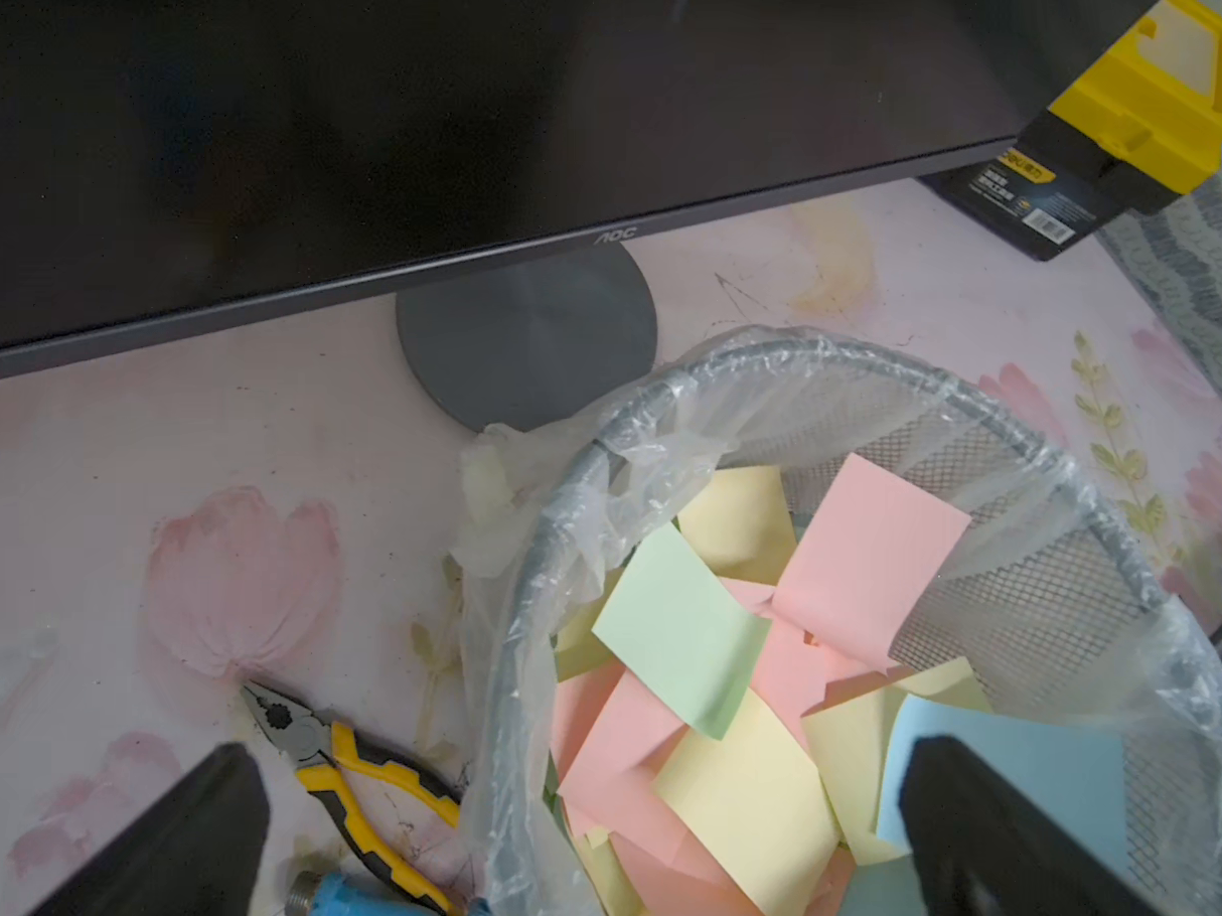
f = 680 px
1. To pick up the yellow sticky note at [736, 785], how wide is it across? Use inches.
2.8in
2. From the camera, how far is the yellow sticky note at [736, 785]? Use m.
0.257m
